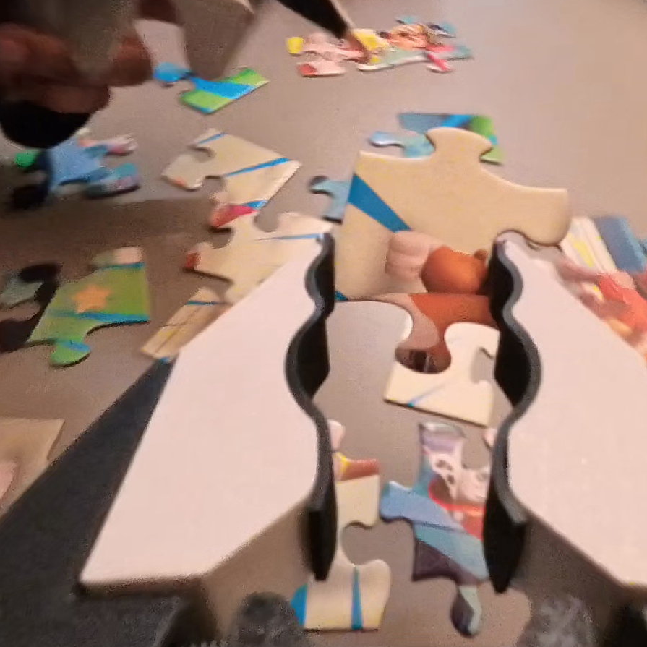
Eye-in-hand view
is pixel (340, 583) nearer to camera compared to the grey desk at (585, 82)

Yep

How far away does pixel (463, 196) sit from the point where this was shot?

0.152 metres

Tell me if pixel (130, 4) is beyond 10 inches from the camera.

Nope

